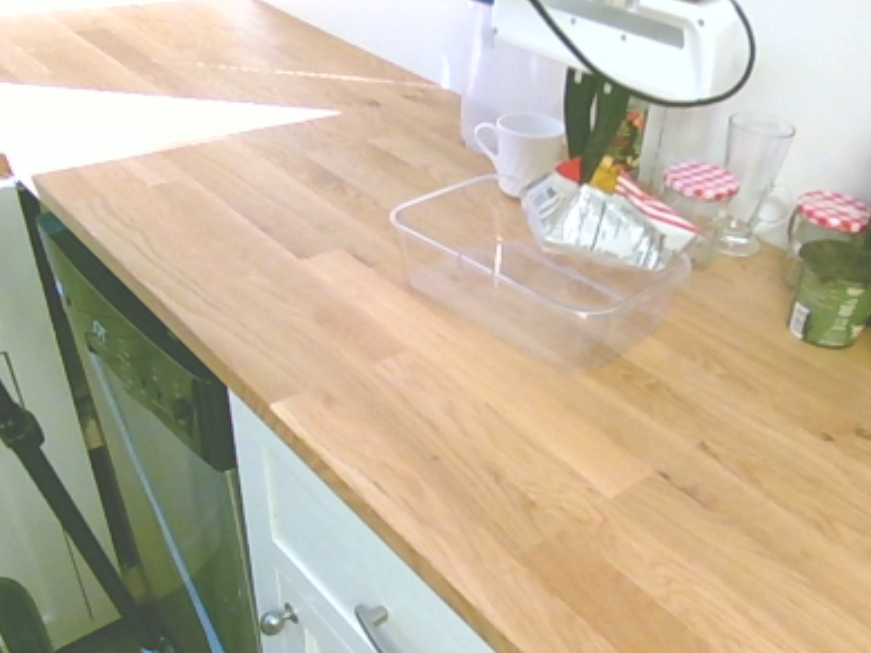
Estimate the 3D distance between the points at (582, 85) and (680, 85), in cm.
9.0
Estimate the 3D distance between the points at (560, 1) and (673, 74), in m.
0.109
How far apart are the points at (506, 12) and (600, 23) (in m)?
0.087
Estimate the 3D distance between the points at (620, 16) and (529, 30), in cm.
8.3
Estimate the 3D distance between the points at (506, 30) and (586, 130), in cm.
10.2
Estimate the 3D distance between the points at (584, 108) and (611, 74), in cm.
4.2
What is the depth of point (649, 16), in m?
0.628
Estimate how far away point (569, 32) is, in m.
0.669
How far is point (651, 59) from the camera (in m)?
0.640
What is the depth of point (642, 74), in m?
0.650
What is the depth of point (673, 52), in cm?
62.8
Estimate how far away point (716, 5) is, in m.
0.603
